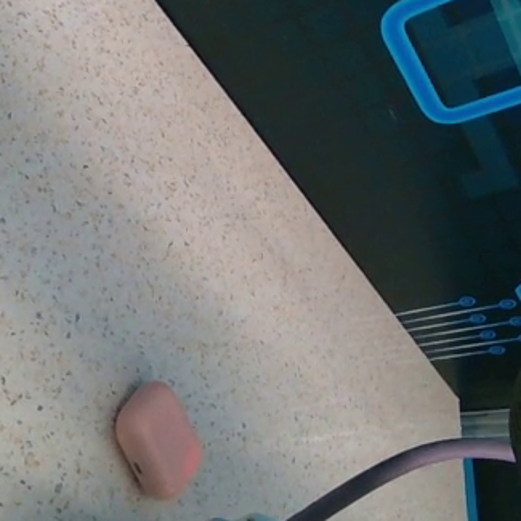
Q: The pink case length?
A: 6.1cm
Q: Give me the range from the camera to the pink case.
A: 33.8cm
